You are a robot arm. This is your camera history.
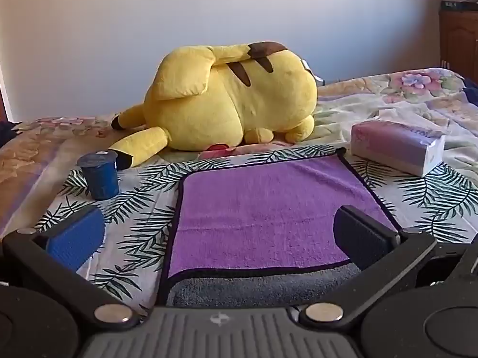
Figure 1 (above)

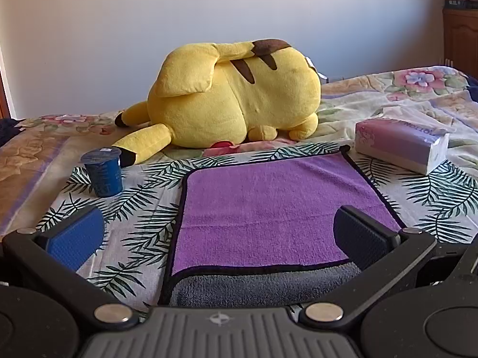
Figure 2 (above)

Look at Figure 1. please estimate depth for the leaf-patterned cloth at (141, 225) About 47.8 cm.
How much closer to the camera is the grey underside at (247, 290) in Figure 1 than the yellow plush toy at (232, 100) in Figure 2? 43.3 cm.
